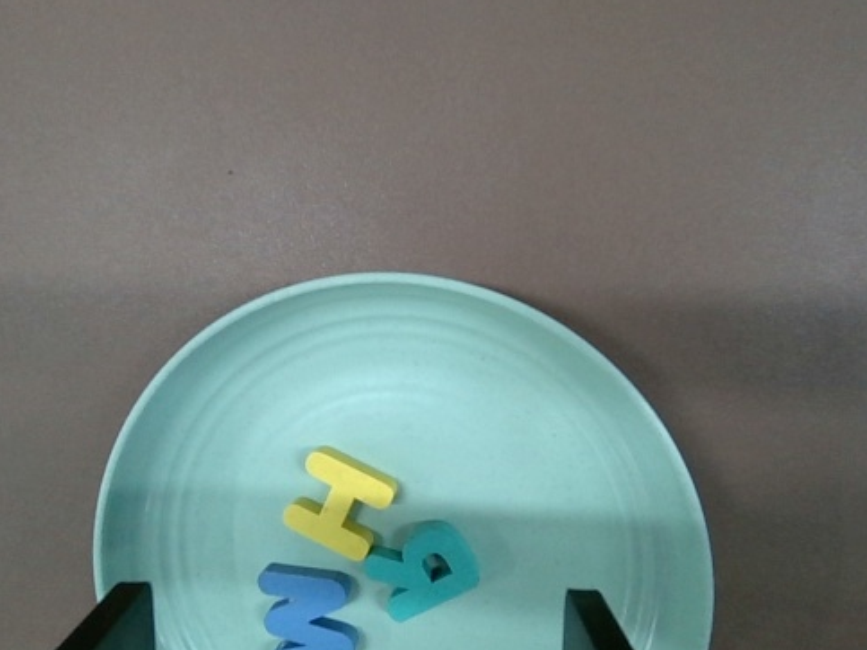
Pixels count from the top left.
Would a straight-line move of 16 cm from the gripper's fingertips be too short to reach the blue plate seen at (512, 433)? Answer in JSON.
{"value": false}
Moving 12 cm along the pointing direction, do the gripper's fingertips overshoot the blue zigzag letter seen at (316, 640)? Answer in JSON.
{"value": true}
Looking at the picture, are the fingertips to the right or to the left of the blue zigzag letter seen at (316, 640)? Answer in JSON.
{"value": "right"}
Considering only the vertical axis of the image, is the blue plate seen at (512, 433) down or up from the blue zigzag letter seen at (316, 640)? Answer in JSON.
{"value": "up"}
